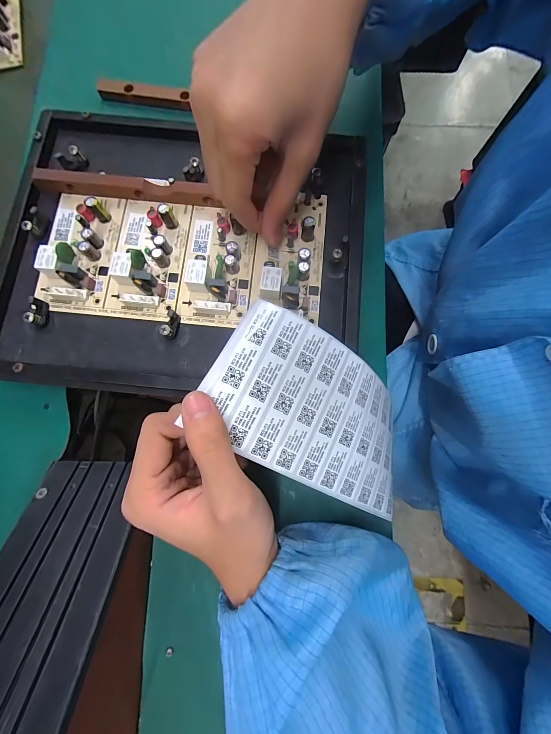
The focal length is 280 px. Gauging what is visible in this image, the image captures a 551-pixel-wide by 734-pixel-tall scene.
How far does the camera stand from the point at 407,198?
1073 mm

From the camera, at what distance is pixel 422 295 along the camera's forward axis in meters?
0.38

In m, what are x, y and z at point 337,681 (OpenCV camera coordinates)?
(0.035, 0.181, 0.163)

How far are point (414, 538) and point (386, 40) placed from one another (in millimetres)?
1064

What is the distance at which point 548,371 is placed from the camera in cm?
17.9

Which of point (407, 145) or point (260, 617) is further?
point (407, 145)

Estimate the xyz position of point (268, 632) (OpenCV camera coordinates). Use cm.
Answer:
(-0.3, 13.5, 14.4)

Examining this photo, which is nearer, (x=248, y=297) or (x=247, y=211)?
(x=247, y=211)

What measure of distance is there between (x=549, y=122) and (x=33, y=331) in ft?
1.29

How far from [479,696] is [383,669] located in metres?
0.08

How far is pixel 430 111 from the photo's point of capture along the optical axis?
3.562 ft

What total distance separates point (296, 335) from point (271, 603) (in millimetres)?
153

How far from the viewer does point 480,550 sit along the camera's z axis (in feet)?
0.68

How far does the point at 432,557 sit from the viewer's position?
852 mm

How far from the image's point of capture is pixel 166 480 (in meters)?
0.16

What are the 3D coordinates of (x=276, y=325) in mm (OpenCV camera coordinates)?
(1, -26, 181)

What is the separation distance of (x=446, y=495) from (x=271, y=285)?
0.787 feet

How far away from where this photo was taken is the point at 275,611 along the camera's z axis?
5.96 inches

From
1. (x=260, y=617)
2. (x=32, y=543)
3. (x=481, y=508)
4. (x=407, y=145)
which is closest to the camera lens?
(x=260, y=617)

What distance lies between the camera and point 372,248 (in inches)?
10.40

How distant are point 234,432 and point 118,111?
0.34m

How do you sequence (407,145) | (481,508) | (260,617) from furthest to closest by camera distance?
(407,145), (481,508), (260,617)

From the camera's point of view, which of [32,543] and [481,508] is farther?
[481,508]
